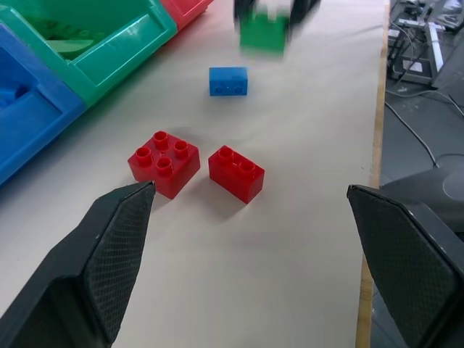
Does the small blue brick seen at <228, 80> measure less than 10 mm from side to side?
nope
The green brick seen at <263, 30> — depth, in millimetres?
213 mm
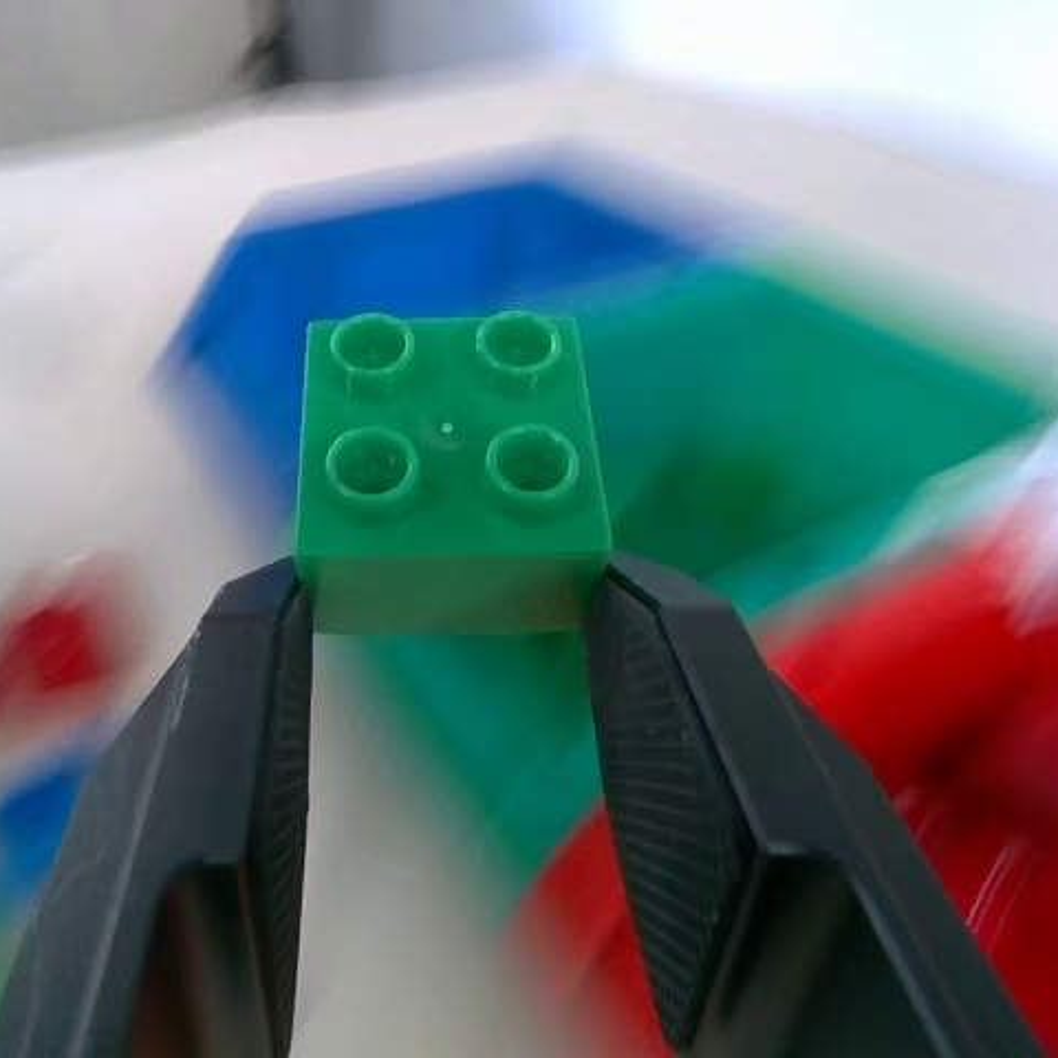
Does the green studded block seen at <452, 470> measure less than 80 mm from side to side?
yep
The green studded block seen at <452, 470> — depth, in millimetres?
93 mm
